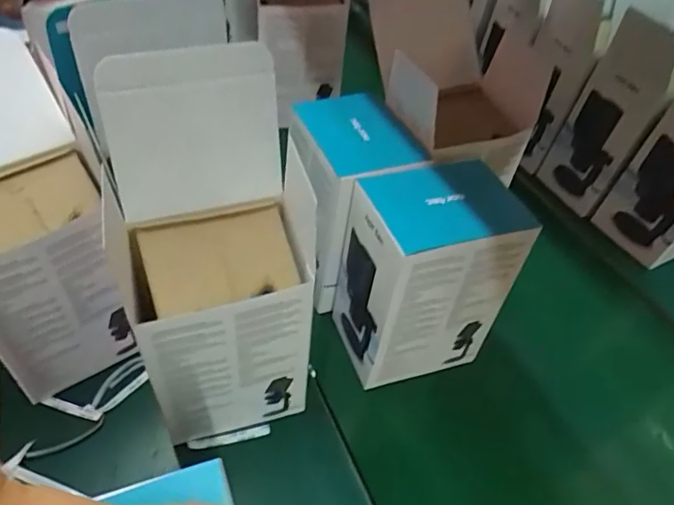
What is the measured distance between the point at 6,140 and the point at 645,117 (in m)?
0.79

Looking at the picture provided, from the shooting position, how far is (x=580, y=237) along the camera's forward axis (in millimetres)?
865

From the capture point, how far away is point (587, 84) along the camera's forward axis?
82.7 centimetres

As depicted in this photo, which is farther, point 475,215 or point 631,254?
point 631,254

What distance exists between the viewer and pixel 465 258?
0.50 meters

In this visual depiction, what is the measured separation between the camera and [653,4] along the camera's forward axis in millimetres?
787

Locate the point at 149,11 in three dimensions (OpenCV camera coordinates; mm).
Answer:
(-164, -211, 446)

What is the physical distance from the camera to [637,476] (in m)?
1.13

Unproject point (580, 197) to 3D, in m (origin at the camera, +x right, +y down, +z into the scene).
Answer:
(0.393, -0.089, 0.887)

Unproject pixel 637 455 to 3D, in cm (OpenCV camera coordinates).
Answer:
(60.5, 41.3, 111.9)

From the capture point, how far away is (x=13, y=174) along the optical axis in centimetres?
49.2

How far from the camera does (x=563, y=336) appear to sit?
3.036 ft

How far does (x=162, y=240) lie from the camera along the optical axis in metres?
0.47

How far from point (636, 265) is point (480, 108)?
39.4cm

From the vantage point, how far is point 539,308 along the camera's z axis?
91.4cm

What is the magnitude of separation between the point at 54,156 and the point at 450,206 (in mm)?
403

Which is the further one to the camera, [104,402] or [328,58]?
[328,58]

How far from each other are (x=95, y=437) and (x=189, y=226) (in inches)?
10.60

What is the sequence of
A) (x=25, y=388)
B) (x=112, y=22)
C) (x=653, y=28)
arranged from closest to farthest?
(x=112, y=22) < (x=25, y=388) < (x=653, y=28)

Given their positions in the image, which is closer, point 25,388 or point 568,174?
point 25,388

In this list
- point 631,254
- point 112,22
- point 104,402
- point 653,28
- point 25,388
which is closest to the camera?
point 112,22

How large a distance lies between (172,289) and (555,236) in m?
0.65

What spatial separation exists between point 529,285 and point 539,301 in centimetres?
3.3
